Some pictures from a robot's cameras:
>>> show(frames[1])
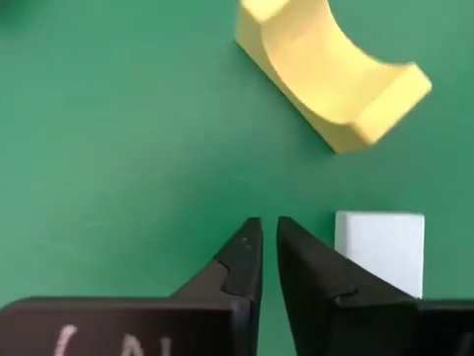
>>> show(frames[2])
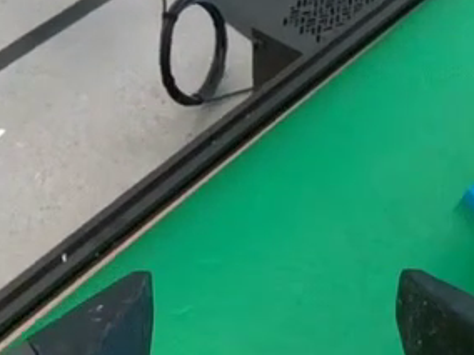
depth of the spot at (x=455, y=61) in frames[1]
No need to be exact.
14 cm

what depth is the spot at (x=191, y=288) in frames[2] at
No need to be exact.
34 cm

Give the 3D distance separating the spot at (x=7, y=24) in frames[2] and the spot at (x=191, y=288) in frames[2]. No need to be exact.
162 cm

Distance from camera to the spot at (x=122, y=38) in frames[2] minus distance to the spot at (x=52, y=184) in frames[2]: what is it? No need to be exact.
26 cm

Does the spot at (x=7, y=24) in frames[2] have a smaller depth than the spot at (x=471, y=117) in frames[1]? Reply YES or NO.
NO

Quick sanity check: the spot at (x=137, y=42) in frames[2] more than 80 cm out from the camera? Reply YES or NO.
YES

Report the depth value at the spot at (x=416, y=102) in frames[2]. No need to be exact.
41 cm

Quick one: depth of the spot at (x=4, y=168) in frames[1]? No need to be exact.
12 cm

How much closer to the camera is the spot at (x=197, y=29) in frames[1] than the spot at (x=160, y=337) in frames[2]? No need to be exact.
20 cm

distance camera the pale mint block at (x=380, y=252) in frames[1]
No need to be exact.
11 cm

